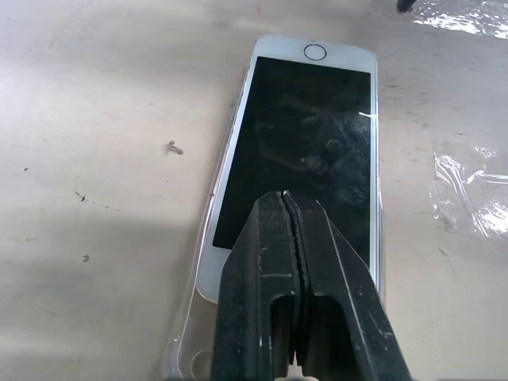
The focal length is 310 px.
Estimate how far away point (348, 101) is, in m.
0.13
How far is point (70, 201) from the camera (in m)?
0.11
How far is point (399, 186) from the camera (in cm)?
11.8
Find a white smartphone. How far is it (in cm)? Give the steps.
Position in the image: (304, 135)
Edges: (221, 169), (377, 169)
Size in the image = 377 − 221 = 156 px
Physical size ≈ 5.7 cm
Distance from the camera = focal length × physical size ÷ size in the image = 310 × 5.7 ÷ 156 = 11.3 cm
